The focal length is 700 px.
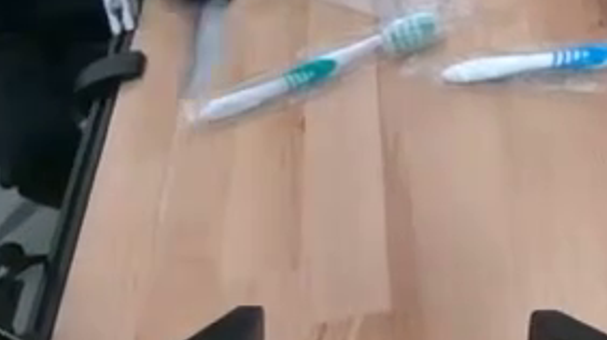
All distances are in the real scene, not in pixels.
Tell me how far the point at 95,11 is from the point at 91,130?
201mm

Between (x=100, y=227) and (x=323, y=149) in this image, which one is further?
(x=100, y=227)

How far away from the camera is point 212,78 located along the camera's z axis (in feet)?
1.599

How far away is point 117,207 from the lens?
43.7 centimetres

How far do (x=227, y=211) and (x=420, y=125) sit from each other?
11.8 cm

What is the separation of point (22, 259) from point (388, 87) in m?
0.238

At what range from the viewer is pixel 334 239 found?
0.353m

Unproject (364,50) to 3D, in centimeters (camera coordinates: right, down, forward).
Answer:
(3.9, -7.3, 43.6)

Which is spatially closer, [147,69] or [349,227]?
[349,227]

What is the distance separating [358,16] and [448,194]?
0.173 metres

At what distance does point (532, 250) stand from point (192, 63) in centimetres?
29.4

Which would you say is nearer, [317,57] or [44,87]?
[317,57]

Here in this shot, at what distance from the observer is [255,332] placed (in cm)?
9.8

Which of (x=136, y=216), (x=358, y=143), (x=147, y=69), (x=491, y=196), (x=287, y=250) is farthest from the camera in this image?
(x=147, y=69)

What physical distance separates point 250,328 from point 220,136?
0.351 metres

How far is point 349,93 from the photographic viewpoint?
0.422 metres

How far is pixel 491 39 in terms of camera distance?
40.4 centimetres

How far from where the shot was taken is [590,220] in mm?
303

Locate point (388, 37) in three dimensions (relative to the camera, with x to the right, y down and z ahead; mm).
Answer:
(52, -80, 426)

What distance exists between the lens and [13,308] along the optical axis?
15.10 inches

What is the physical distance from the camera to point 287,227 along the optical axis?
37.1cm

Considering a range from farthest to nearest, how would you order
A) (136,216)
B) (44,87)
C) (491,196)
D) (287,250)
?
1. (44,87)
2. (136,216)
3. (287,250)
4. (491,196)

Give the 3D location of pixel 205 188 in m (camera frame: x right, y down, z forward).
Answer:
(-0.057, 0.011, 0.418)
